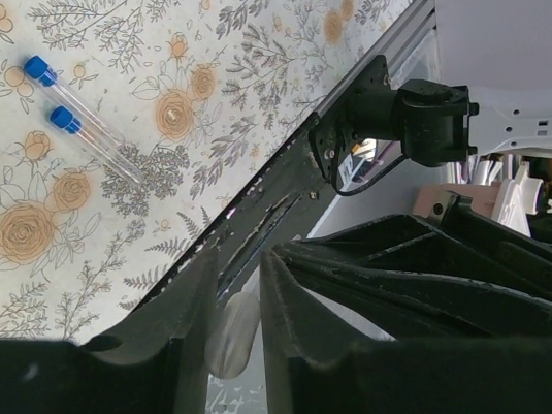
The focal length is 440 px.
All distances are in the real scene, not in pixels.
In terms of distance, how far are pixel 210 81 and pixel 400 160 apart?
289 millimetres

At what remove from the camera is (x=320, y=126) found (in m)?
0.521

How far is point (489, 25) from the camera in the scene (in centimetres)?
72.8

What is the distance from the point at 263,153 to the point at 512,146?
0.257 meters

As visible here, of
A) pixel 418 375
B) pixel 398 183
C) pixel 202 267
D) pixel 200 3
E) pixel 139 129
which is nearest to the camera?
pixel 418 375

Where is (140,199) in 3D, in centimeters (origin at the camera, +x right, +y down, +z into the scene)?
(-10.8, -0.6, 34.7)

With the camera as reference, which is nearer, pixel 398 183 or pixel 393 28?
pixel 393 28

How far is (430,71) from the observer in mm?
781

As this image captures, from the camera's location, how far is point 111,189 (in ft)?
1.064

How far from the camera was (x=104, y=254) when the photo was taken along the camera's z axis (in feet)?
1.080

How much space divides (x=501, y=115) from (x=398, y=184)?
28.4cm

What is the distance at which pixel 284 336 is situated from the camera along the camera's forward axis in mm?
77

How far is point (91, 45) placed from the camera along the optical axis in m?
0.291

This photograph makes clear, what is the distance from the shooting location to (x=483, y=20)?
728mm

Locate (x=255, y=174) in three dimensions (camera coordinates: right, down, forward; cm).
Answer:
(-2.2, -3.3, 45.6)

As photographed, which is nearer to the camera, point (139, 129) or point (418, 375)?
point (418, 375)

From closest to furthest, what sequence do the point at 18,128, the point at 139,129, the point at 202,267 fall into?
1. the point at 202,267
2. the point at 18,128
3. the point at 139,129

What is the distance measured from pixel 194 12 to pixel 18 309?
261 millimetres

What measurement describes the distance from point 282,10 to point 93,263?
1.002 feet

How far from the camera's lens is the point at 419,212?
809 mm

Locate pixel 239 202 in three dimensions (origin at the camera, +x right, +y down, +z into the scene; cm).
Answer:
(-3.7, -0.4, 44.4)

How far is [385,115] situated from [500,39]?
0.342m

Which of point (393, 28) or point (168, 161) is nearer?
point (168, 161)
